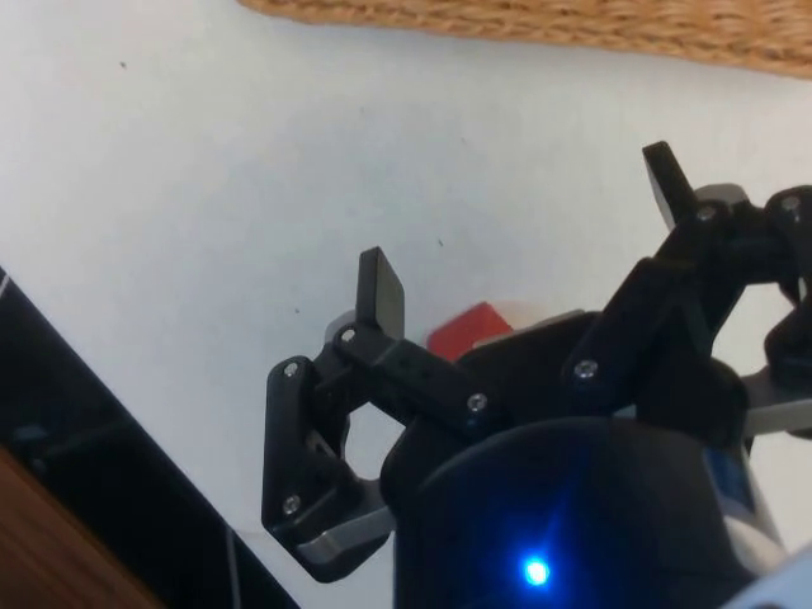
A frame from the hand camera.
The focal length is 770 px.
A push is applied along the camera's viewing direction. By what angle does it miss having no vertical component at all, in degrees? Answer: 50
